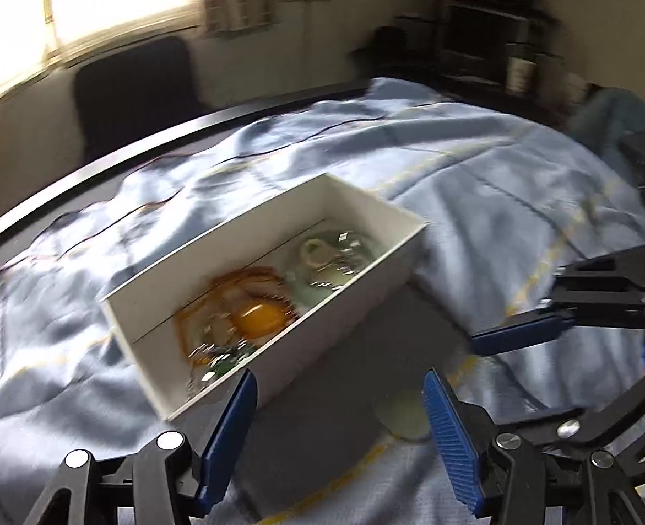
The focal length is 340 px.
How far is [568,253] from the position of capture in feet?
0.804

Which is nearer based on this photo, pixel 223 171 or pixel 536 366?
pixel 536 366

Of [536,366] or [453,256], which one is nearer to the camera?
[536,366]

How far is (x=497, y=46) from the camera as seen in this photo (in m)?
1.158

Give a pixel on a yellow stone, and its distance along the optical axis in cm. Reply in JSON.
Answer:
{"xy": [258, 319], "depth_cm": 19.6}

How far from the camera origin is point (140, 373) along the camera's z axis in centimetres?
13.4

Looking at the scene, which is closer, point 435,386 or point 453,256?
point 435,386

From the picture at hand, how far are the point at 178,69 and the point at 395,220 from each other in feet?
3.550

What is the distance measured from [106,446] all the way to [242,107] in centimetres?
52.1

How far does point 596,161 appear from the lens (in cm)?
35.7

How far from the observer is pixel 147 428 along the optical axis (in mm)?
156

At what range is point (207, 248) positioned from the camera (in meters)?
0.210

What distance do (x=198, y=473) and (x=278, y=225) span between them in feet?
0.650

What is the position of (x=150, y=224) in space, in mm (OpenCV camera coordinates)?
(-166, -39, 297)

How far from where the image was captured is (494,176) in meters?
0.322

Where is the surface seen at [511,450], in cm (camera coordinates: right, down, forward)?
(4.6, 4.5, 6.4)

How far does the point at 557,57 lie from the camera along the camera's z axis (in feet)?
3.162

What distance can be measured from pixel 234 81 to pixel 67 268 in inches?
45.57

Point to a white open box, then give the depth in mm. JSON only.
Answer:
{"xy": [318, 333], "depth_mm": 173}
